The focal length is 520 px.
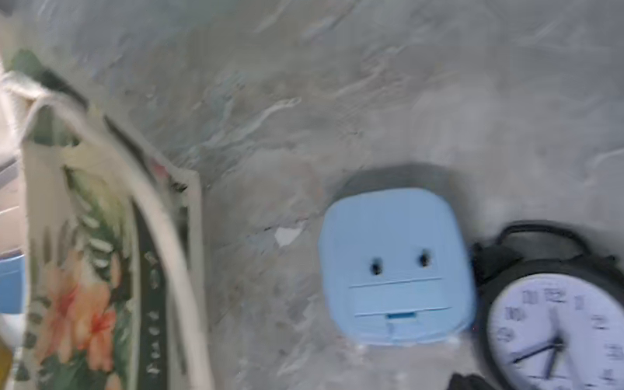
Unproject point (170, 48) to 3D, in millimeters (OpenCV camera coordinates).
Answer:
(-141, -138, 502)

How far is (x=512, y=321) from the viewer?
1.246 ft

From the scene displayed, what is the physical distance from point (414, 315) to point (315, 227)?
3.74 inches

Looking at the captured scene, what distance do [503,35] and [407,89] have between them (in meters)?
0.083

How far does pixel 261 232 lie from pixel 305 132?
0.286 ft

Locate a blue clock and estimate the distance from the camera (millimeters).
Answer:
(397,264), 376 millimeters

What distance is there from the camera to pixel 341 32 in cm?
47.9

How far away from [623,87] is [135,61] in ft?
1.311

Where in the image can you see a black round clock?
[562,342]

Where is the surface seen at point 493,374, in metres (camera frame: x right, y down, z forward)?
(0.102, 0.098, 0.378)

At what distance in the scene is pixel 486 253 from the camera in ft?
1.338

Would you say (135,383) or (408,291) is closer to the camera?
(135,383)

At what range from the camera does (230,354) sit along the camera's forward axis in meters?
0.408

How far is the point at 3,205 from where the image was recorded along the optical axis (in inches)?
11.58

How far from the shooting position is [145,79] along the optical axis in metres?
0.494

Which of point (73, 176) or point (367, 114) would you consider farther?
point (367, 114)

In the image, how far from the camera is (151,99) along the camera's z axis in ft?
1.589

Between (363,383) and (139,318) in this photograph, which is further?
(363,383)

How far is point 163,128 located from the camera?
0.472 meters
